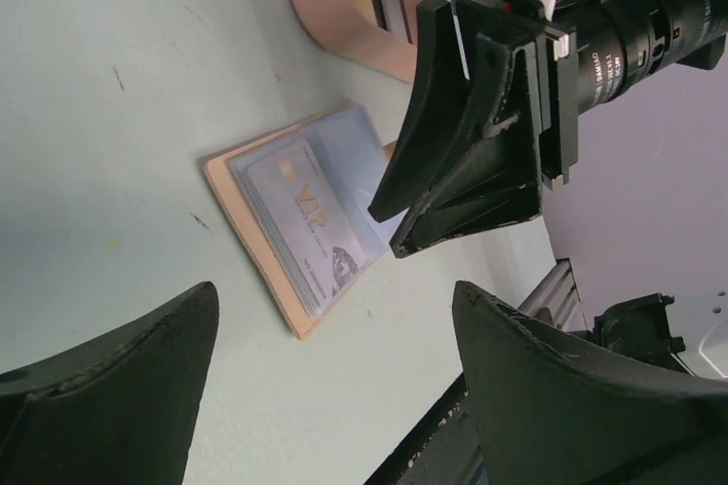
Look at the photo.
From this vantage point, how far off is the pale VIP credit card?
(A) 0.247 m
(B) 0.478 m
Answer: A
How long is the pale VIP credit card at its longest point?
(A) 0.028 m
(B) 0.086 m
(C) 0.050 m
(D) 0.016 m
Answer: B
